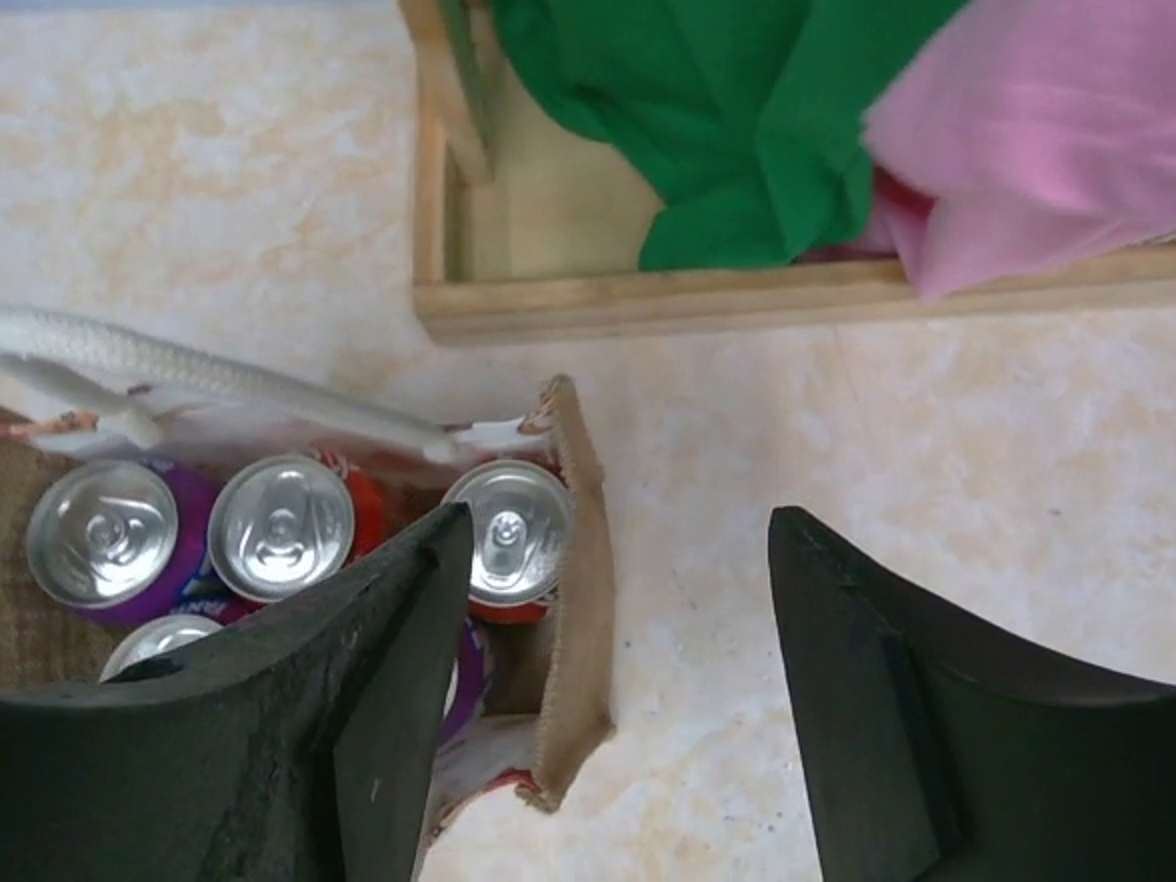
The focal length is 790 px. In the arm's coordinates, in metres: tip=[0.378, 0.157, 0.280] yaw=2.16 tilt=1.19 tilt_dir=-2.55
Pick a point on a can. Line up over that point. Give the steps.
Can: pixel (523, 507)
Going straight down, the gripper lands at: (625, 610)
Error right in the image ≈ -0.038 m
Error up in the image ≈ 0.029 m
Image right, in the arm's axes = (cos(yaw), sin(yaw)) = (cos(2.16), sin(2.16)) = (-0.556, 0.831)
Image up, in the arm's axes = (-sin(yaw), cos(yaw)) = (-0.831, -0.556)
Move = error right · image right + error up · image up = -0.038 · (-0.556, 0.831) + 0.029 · (-0.831, -0.556) = (-0.003, -0.048) m
Goal = tip + move = (0.378, 0.157) + (-0.003, -0.048) = (0.375, 0.109) m
Length of the move = √((-0.003)² + (-0.048)²) = 0.048 m
Lined up to begin with (within 0.02 m)? 0.048 ≥ 0.02, so no
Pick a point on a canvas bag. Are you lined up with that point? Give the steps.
Canvas bag: pixel (91, 391)
Going straight down, the gripper lands at: (625, 610)
Error right in the image ≈ -0.163 m
Error up in the image ≈ 0.051 m
Image right, in the arm's axes = (cos(yaw), sin(yaw)) = (cos(2.16), sin(2.16)) = (-0.556, 0.831)
Image up, in the arm's axes = (-sin(yaw), cos(yaw)) = (-0.831, -0.556)
Move = error right · image right + error up · image up = -0.163 · (-0.556, 0.831) + 0.051 · (-0.831, -0.556) = (0.048, -0.164) m
Goal = tip + move = (0.378, 0.157) + (0.048, -0.164) = (0.426, -0.007) m
Length of the move = √(0.048² + (-0.164)²) = 0.171 m
Lined up (within 0.02 m)? 0.171 ≥ 0.02, so no
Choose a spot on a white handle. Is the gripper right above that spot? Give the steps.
White handle: pixel (43, 337)
Going straight down, the gripper lands at: (625, 610)
Error right in the image ≈ -0.118 m
Error up in the image ≈ 0.036 m
Image right, in the arm's axes = (cos(yaw), sin(yaw)) = (cos(2.16), sin(2.16)) = (-0.556, 0.831)
Image up, in the arm's axes = (-sin(yaw), cos(yaw)) = (-0.831, -0.556)
Move = error right · image right + error up · image up = -0.118 · (-0.556, 0.831) + 0.036 · (-0.831, -0.556) = (0.036, -0.118) m
Goal = tip + move = (0.378, 0.157) + (0.036, -0.118) = (0.414, 0.039) m
Length of the move = √(0.036² + (-0.118)²) = 0.123 m
Lined up (within 0.02 m)? 0.123 ≥ 0.02, so no
